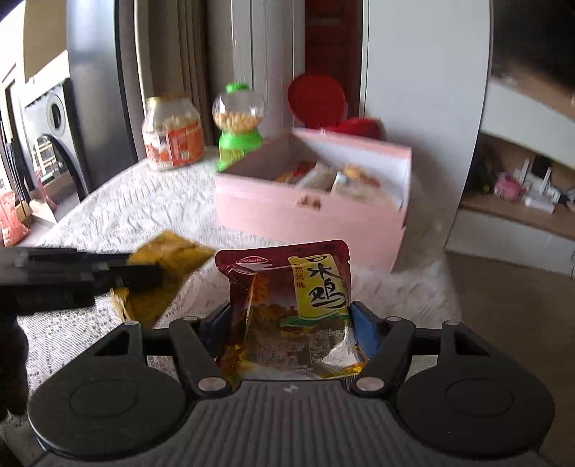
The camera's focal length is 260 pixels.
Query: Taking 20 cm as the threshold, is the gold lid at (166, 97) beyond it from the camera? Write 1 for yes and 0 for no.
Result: 1
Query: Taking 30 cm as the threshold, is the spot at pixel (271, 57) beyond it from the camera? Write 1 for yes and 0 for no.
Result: 1
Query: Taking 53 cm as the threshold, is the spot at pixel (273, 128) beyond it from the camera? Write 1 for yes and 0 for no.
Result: 1
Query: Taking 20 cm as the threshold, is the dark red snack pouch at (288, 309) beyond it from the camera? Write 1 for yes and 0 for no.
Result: 0
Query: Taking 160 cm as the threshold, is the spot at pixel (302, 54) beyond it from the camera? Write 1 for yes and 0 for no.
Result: 0
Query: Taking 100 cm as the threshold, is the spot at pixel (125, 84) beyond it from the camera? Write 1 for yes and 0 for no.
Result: 0
